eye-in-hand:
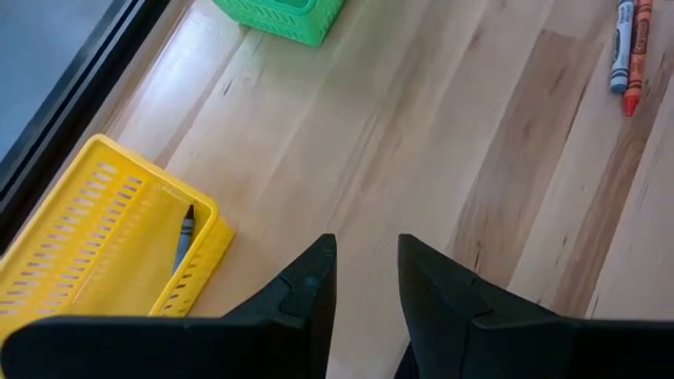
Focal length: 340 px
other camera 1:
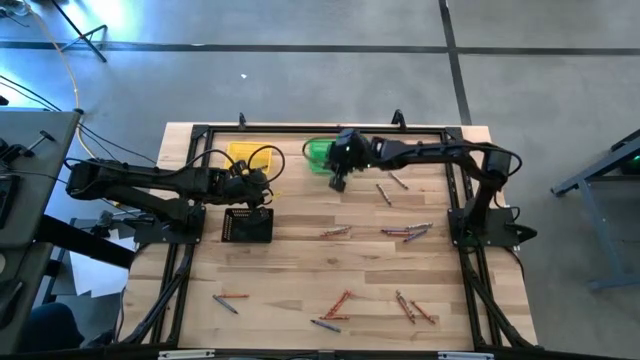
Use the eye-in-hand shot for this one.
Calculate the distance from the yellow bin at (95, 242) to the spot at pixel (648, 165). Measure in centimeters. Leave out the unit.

38.7

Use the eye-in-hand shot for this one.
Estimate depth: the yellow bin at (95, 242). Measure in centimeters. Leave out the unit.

25.4

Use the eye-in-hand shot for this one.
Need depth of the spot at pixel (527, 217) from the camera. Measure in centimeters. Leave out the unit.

22.0

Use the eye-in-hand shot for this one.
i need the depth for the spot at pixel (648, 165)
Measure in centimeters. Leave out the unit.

21.6

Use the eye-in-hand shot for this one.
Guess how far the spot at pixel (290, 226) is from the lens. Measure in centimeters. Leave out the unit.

24.6

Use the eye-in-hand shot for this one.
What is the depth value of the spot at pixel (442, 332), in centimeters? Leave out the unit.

7.0

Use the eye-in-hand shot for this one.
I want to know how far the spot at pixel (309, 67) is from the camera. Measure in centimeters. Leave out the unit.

27.9

